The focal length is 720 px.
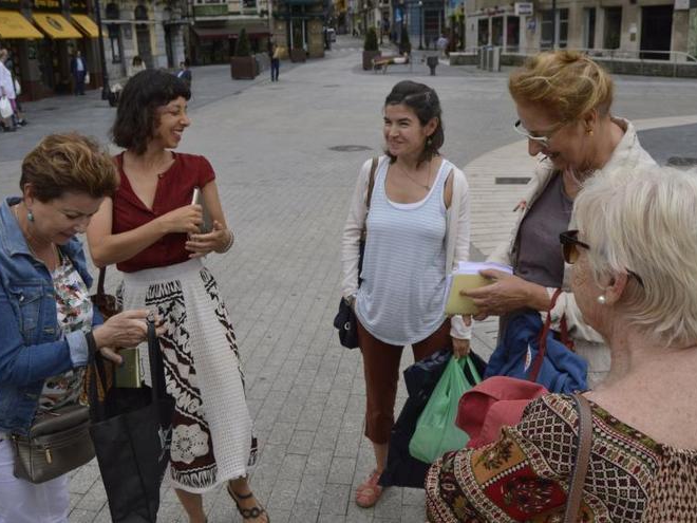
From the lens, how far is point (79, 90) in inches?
1182

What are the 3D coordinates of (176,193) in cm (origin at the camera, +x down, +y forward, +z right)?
(-28, 299, -72)

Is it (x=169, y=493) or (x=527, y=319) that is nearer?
(x=527, y=319)

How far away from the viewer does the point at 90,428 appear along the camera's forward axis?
94.3 inches

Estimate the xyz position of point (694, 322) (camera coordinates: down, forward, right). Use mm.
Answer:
(133, 1597, 748)

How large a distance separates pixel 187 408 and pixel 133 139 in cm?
115

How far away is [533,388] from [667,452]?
425 mm

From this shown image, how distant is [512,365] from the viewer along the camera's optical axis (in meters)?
2.38

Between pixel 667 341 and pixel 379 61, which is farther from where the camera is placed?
pixel 379 61

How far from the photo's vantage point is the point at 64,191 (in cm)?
229

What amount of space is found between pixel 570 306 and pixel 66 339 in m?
1.66

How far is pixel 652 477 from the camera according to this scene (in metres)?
1.43

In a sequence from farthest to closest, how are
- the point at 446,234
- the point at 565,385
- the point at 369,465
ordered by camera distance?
the point at 369,465, the point at 446,234, the point at 565,385

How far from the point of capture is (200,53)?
2186 inches

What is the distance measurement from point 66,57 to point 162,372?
3270 centimetres

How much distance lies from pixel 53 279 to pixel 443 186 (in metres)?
1.70

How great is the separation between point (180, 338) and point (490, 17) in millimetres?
53715

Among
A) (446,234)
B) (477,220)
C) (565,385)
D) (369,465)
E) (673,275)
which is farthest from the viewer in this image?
(477,220)

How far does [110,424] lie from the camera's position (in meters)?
2.41

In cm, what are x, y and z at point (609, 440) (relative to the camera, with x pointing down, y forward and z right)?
(35, 143, 51)

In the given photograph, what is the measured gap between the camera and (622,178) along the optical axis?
1741 millimetres

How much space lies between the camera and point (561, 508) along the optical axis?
151 centimetres

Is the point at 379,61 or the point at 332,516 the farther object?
the point at 379,61
